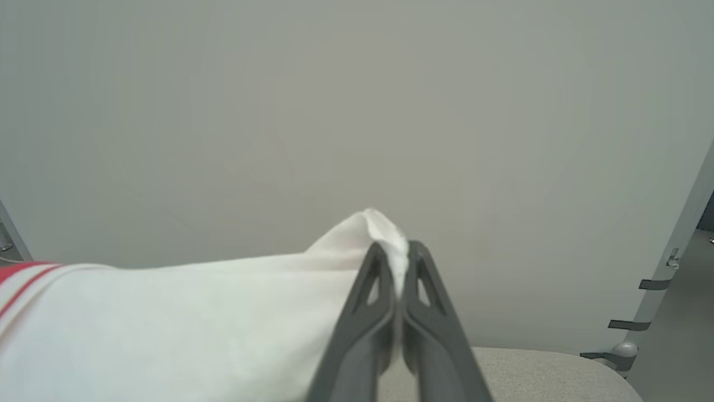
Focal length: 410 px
- How distant is the point at 584,146 from the white partition seen at 350,81? Answer in a sentence.
- The distance from the white partition seen at 350,81 to the point at 584,146 is 303 millimeters.
- the depth at the point at 536,307? Answer in a sentence.
- Looking through the camera, the point at 536,307 is about 634 millimeters away.
- Find the depth of the white partition seen at 350,81. Answer in a sentence.
- The camera sees the white partition seen at 350,81 at a depth of 517 millimeters.
- Please tell me whether the point at 590,304 or the point at 584,146 is farther from the camera. Answer in a sentence.
- As for the point at 590,304 and the point at 584,146, the farther away is the point at 590,304.
